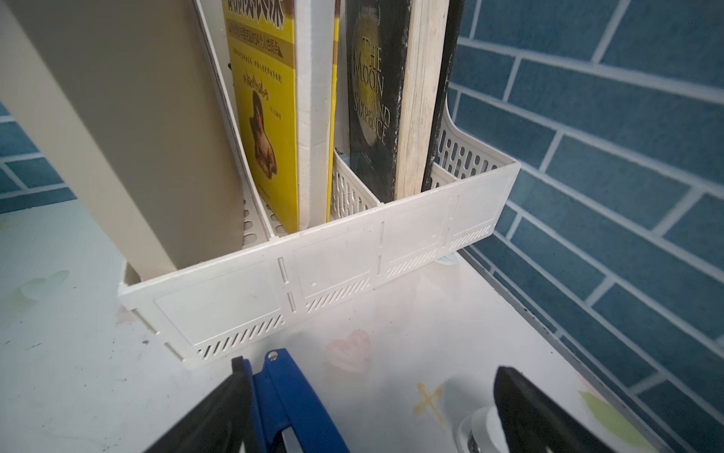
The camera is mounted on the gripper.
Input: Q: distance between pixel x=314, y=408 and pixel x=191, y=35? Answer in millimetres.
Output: 276
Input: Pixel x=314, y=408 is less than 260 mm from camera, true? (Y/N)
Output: Y.
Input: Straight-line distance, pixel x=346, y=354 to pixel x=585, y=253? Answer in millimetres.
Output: 227
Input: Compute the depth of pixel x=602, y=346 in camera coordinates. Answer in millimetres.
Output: 234
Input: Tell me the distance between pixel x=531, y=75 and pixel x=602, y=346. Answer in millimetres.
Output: 243
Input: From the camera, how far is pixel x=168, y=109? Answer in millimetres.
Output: 156
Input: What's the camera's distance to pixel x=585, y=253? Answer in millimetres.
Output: 229
